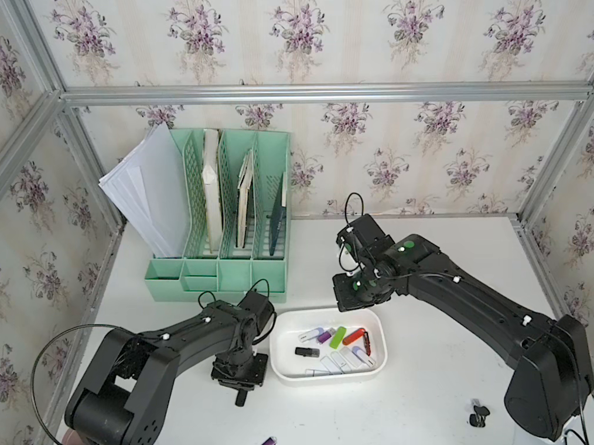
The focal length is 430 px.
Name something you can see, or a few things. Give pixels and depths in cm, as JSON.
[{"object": "black small clip", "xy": [476, 419], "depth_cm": 86.1}, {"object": "white paper stack", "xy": [160, 207], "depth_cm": 99.4}, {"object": "beige notebook in organizer", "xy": [243, 206], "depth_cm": 103.4}, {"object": "white book in organizer", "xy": [214, 208], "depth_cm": 101.1}]
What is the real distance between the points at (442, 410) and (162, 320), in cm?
59.8
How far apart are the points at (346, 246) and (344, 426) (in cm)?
38.7
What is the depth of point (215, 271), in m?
1.018
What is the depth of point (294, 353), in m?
0.956
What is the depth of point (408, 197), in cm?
124.5
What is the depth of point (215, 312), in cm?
66.9
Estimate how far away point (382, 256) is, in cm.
62.6
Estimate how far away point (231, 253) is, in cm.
115.6
